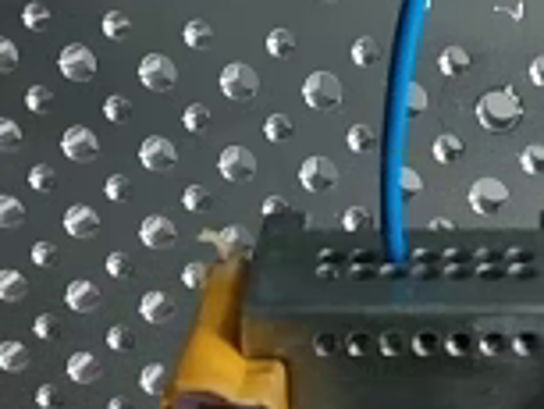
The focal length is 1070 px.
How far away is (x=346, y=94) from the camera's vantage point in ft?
0.788

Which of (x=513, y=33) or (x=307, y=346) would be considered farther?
(x=513, y=33)

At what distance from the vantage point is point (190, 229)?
0.264 m

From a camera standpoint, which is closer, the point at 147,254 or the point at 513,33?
the point at 513,33

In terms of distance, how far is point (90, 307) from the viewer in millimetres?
281

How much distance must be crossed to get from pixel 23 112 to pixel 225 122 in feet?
0.169

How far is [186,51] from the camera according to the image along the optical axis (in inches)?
9.83

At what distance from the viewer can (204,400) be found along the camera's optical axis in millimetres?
128

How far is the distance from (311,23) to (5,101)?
0.080 m

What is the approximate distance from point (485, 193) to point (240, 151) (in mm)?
58

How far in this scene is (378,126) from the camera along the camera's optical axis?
24.0 centimetres

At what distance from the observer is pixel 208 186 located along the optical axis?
25.9cm

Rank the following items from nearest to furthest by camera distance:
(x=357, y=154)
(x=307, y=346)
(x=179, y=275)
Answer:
1. (x=307, y=346)
2. (x=357, y=154)
3. (x=179, y=275)

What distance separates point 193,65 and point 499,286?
0.447 ft

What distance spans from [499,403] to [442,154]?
0.375 ft

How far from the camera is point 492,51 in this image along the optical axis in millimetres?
226

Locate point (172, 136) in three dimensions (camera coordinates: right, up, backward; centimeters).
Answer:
(-2.3, 1.6, -25.8)

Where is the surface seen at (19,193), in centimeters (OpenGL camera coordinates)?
(-6.2, 0.3, -27.6)

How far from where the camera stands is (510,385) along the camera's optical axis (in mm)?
130

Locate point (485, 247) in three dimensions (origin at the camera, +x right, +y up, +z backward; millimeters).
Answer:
(27, -6, -137)

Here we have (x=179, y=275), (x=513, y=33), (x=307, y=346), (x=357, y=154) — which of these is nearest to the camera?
(x=307, y=346)

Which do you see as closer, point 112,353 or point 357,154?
point 357,154
